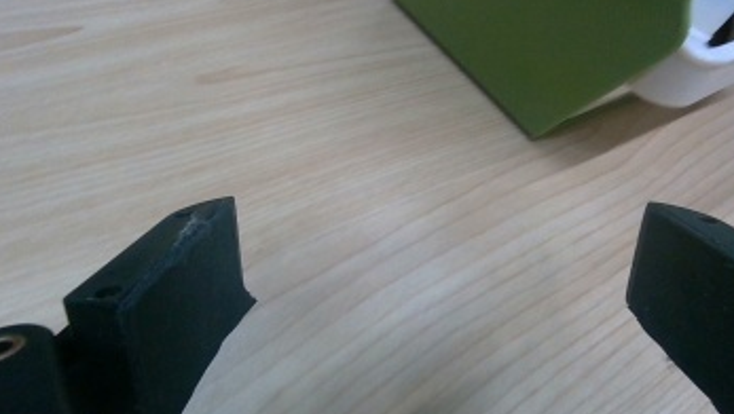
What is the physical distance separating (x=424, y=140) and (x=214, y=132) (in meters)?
0.082

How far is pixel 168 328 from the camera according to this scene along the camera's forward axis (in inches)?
2.85

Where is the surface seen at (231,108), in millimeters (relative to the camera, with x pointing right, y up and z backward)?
(-54, 39, -188)

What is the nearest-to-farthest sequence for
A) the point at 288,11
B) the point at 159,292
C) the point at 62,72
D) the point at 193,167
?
the point at 159,292 → the point at 193,167 → the point at 62,72 → the point at 288,11

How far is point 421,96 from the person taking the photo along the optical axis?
20.3cm

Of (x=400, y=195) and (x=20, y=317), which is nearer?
(x=20, y=317)

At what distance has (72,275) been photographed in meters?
0.140

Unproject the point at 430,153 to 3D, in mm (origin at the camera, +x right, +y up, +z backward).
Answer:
(26, 22, -183)

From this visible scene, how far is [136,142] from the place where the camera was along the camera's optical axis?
173 millimetres

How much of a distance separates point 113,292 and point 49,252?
0.323 ft

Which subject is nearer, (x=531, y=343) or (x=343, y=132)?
(x=531, y=343)

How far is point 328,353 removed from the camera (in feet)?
0.432

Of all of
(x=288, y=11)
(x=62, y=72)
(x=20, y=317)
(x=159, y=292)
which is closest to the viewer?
(x=159, y=292)

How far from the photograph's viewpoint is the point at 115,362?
0.065 metres

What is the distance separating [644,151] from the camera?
0.641 feet

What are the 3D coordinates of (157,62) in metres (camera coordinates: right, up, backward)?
(-0.089, 0.062, -0.201)

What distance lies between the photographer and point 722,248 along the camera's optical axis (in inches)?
2.71

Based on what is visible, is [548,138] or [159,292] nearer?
[159,292]

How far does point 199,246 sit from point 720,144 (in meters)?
0.231

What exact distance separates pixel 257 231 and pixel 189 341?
0.078 metres

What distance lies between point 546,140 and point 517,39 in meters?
0.045

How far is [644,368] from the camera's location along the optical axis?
0.136m
